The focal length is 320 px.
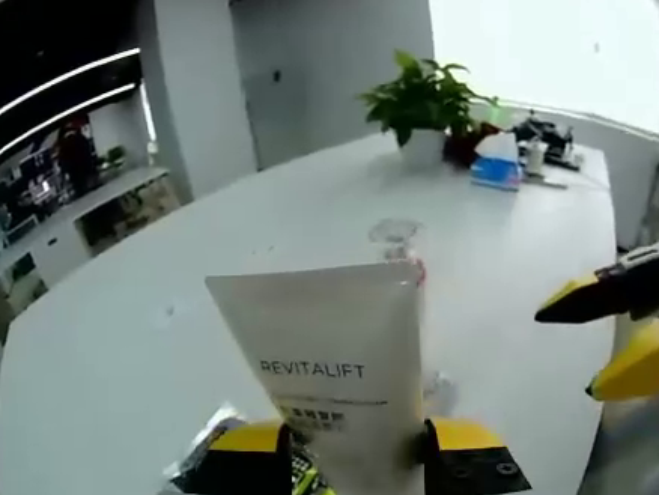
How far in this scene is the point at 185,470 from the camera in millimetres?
235

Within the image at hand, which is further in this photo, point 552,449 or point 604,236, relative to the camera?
point 604,236

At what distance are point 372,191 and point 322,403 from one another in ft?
2.501

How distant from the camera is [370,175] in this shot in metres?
0.947

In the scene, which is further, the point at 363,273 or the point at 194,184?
the point at 194,184

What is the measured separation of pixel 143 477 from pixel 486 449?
34.4 centimetres

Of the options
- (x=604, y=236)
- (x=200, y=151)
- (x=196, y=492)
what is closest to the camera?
(x=196, y=492)

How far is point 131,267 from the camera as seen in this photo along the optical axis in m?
0.685

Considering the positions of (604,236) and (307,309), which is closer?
(307,309)

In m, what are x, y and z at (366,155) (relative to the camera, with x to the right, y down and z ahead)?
(0.138, -0.357, 1.192)

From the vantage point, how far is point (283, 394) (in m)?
0.083

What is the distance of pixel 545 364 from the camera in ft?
0.911

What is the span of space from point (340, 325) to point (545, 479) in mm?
273

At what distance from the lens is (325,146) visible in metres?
2.992

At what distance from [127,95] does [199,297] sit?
557.3cm

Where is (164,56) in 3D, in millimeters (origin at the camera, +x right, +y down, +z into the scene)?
(-1314, -1560, 1952)

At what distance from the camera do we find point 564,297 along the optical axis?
6.63 inches

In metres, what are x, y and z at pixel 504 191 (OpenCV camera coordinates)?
(0.442, -0.154, 0.718)

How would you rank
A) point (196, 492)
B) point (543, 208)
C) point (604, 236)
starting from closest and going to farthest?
point (196, 492), point (604, 236), point (543, 208)

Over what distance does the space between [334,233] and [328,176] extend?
0.423 metres

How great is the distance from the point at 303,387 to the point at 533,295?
0.421m

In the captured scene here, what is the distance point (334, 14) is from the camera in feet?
7.214

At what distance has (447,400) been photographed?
273 mm
